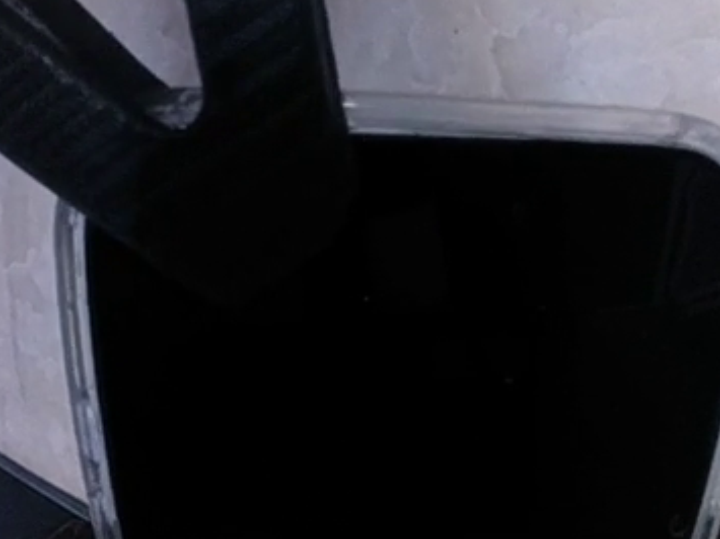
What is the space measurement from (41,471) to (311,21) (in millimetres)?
334

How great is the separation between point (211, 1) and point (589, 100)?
15.3 cm

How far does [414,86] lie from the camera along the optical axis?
0.20m

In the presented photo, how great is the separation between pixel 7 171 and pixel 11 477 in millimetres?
154

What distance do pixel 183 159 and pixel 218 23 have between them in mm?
11

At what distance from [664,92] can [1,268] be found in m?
0.28

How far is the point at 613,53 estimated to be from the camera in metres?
0.18

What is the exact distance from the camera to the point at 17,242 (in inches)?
11.64

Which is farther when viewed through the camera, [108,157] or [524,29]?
[524,29]

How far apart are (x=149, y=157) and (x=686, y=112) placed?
0.524 feet

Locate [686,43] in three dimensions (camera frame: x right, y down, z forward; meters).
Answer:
(0.087, -0.059, 0.170)

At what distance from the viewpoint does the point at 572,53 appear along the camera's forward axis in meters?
0.18

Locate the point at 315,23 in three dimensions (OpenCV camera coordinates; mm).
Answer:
(-4, -20, 55)

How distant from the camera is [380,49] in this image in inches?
8.13

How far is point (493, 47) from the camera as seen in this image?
7.58 inches

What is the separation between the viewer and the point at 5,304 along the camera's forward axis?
1.012 ft

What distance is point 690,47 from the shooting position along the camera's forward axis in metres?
0.17

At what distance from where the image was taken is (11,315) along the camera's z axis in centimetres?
30.8

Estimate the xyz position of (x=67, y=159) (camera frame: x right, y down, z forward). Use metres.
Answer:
(-0.024, -0.009, 0.056)

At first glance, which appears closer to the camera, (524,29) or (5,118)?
(5,118)
